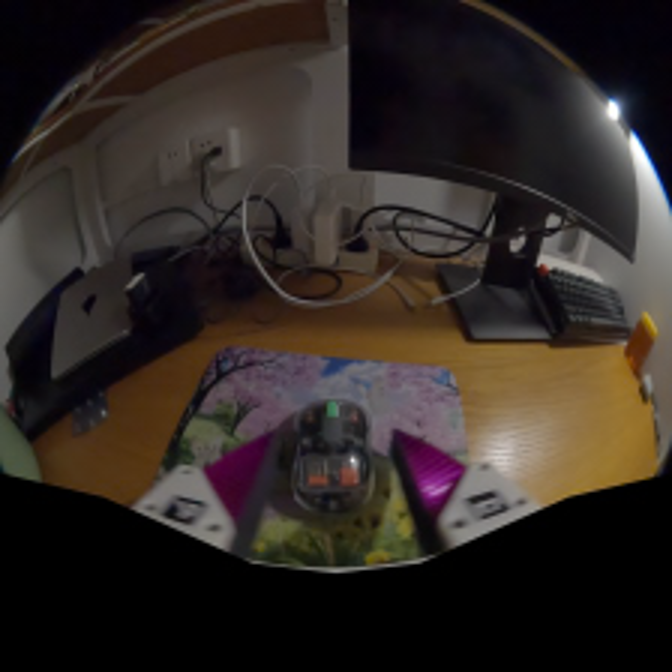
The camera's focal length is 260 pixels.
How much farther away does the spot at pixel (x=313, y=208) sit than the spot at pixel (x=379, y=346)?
52 mm
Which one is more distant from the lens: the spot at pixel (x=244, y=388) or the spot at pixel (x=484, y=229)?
the spot at pixel (x=484, y=229)
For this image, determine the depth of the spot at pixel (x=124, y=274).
324 mm
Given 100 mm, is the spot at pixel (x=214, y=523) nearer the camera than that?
yes
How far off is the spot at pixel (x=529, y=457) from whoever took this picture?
180 mm
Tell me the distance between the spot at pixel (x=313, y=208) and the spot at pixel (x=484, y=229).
271 mm
